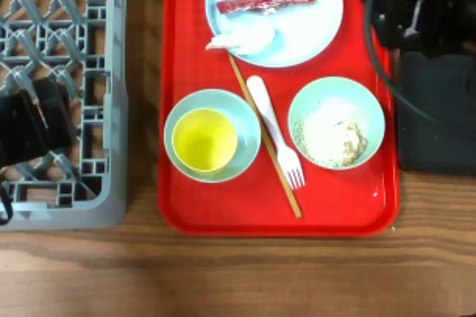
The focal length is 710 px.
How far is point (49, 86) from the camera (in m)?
0.662
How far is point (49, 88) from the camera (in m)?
0.662
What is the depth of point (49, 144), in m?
0.662
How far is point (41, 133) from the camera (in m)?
0.651
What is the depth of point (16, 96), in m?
0.638
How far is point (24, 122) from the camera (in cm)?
64.6
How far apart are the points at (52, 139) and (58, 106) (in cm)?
3.4
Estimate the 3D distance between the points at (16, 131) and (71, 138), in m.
0.050
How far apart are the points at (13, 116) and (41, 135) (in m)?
0.030
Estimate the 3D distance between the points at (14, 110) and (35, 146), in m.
0.038
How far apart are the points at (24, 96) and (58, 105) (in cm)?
3.5
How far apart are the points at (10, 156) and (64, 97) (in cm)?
10.0
